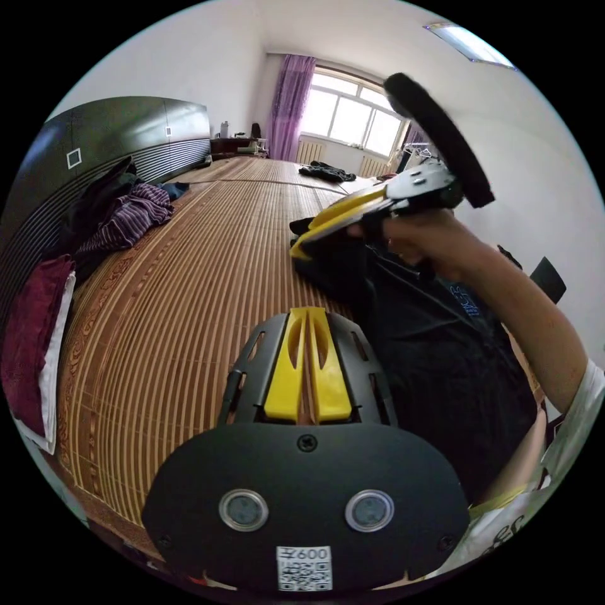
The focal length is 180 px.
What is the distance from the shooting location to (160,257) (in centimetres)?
27.0

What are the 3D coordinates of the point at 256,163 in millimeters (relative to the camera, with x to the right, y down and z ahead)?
(-352, -1043, 1006)

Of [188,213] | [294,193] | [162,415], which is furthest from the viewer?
[294,193]

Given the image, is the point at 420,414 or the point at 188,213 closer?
the point at 420,414

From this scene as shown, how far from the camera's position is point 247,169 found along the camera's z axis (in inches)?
32.87

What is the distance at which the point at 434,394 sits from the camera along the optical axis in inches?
7.91

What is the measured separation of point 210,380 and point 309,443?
169 millimetres

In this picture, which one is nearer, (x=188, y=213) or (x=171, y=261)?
(x=171, y=261)

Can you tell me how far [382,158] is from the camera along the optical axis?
3020 mm

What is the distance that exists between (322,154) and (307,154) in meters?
0.331

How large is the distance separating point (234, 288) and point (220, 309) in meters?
0.043

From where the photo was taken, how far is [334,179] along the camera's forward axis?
91.2cm

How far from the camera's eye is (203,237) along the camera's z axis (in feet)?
1.083

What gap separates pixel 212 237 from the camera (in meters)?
0.337

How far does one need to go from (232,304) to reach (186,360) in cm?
10.1

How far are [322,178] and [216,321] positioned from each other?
3.498 ft

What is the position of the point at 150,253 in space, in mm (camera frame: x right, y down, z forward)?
(-315, -111, 270)

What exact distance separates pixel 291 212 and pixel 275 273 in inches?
10.93

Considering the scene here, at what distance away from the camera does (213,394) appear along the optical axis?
0.165 metres

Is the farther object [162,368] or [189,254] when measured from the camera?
[189,254]

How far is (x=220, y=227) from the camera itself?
0.366 m

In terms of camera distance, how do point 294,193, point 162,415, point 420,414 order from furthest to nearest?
point 294,193, point 420,414, point 162,415

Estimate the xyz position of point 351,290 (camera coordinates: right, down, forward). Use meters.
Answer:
(0.077, -0.030, 0.286)
